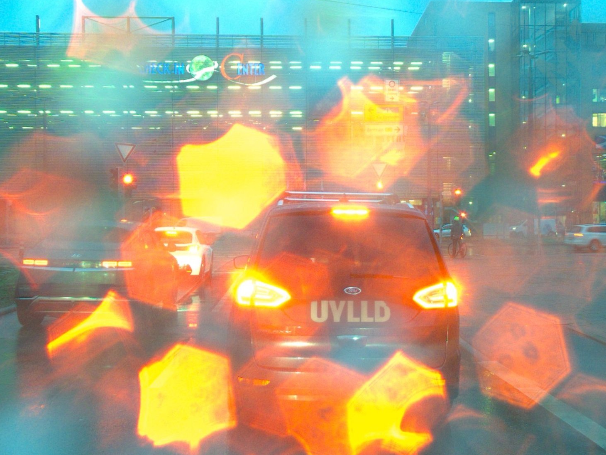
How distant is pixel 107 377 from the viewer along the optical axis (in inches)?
383

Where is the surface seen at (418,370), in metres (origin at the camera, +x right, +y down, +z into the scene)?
(0.80, 0.94, 4.62)

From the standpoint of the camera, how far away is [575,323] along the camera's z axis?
33.5 ft

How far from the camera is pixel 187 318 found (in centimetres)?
1781

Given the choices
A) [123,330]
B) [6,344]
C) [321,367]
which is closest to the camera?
[321,367]

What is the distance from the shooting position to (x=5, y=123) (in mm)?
81524

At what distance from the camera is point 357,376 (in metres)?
4.60

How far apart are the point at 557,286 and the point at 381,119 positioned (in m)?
13.6

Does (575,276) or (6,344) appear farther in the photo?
(575,276)

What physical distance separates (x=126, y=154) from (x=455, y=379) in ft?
74.9

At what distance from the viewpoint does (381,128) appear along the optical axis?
27013 mm

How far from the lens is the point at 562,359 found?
796cm

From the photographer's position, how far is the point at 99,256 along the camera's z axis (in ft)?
32.5

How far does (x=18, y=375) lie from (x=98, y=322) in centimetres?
123

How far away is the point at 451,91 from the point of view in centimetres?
2648

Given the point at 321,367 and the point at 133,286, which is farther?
the point at 133,286

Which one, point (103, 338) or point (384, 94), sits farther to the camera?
point (384, 94)

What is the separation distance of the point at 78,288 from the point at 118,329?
0.80m

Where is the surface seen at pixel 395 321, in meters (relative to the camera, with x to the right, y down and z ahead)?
(0.65, 0.63, 4.67)

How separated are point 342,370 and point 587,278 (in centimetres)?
1318

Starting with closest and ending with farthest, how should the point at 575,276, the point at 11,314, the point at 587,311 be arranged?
1. the point at 587,311
2. the point at 11,314
3. the point at 575,276

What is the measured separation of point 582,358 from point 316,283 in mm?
4818

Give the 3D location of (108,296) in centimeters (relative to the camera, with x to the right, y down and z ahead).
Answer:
(-281, 96, 989)
